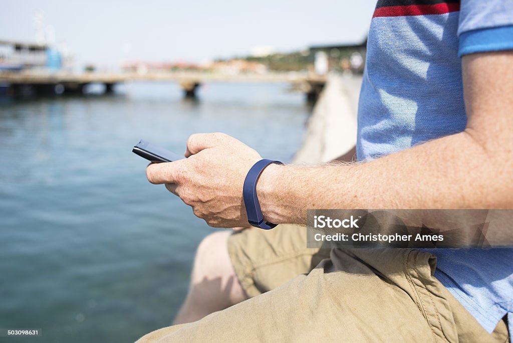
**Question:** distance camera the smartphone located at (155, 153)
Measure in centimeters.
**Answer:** 60.7

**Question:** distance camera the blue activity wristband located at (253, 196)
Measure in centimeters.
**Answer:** 52.8

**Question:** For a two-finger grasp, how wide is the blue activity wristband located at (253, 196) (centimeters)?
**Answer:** 1.4

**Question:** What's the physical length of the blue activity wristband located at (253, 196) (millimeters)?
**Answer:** 58

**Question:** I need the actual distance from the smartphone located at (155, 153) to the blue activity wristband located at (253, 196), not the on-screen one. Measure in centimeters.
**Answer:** 13.5

